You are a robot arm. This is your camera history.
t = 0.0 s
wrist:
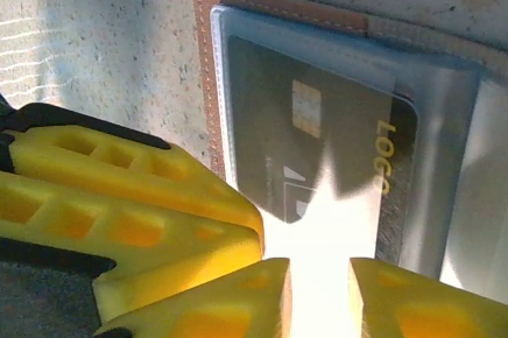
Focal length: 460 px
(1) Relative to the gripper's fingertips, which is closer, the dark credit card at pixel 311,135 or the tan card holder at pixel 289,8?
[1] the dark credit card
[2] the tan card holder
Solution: 1
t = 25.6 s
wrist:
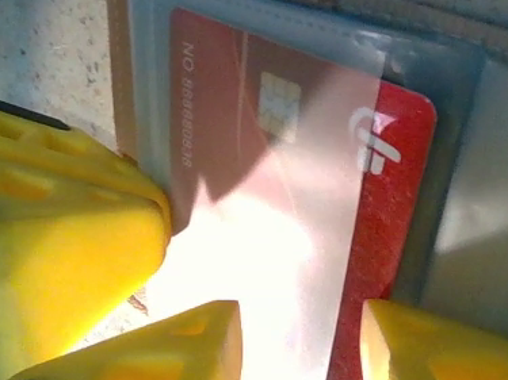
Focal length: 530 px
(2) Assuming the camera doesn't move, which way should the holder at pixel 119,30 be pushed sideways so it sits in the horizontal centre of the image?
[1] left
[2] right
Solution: 2
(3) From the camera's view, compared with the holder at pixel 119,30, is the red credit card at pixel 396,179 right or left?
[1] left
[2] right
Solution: 2
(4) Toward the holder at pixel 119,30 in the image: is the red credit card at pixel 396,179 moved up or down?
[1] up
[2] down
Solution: 1
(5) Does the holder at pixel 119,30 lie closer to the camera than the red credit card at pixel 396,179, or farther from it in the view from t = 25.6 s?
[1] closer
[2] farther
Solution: 2
